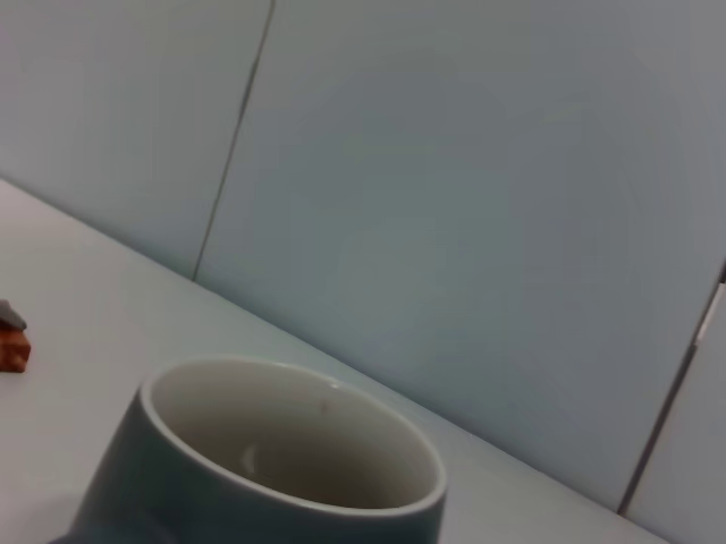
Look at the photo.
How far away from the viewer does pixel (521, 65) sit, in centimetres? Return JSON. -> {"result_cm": 49.8}
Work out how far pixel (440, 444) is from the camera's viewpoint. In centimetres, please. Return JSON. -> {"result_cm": 46.6}
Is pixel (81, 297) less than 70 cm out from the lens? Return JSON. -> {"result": true}
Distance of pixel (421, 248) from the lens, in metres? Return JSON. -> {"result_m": 0.514}
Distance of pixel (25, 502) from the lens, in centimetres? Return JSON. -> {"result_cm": 24.9}
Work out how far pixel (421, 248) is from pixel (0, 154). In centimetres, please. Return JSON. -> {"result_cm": 53.2}
